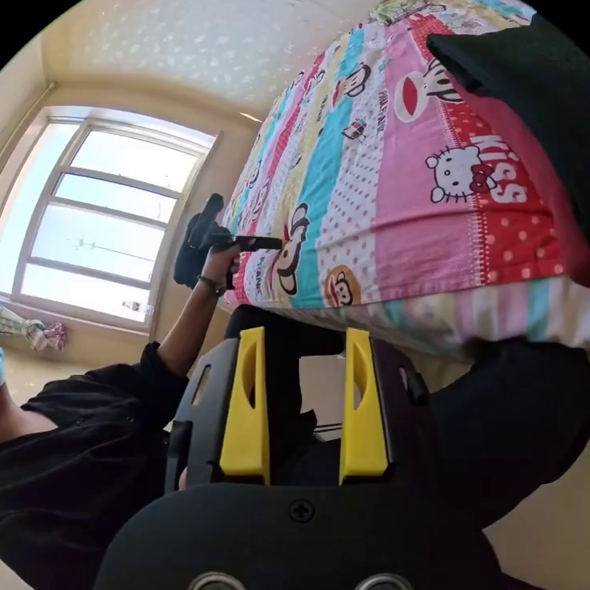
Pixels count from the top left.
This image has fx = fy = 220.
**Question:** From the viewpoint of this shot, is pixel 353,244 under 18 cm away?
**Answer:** No.

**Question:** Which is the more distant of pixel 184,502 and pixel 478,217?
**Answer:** Pixel 478,217.

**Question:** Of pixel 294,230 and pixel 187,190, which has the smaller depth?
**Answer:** Pixel 294,230.

